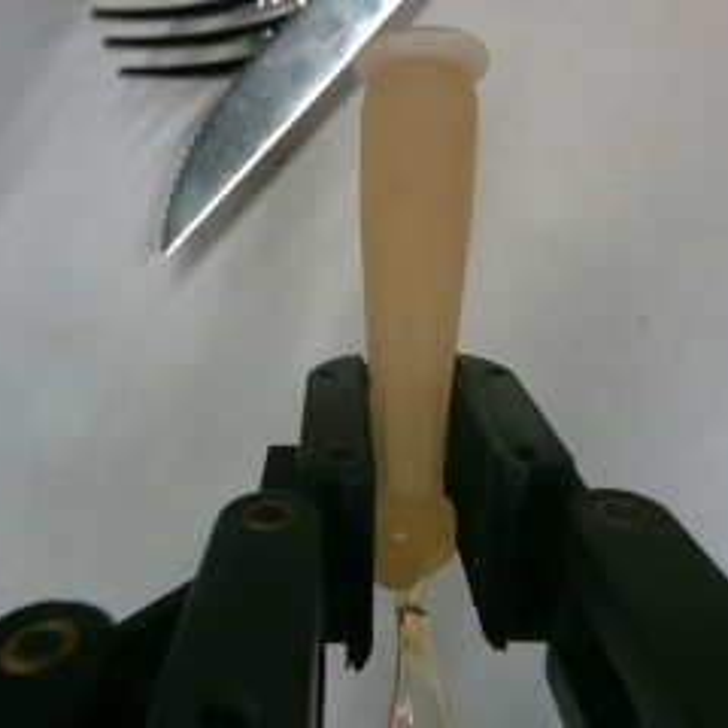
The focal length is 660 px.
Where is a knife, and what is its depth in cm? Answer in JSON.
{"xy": [301, 62], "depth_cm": 12.9}
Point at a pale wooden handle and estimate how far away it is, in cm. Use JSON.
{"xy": [420, 68], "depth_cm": 7.9}
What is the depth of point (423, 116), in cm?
7.9
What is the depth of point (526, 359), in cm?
13.7
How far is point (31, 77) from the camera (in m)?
0.127
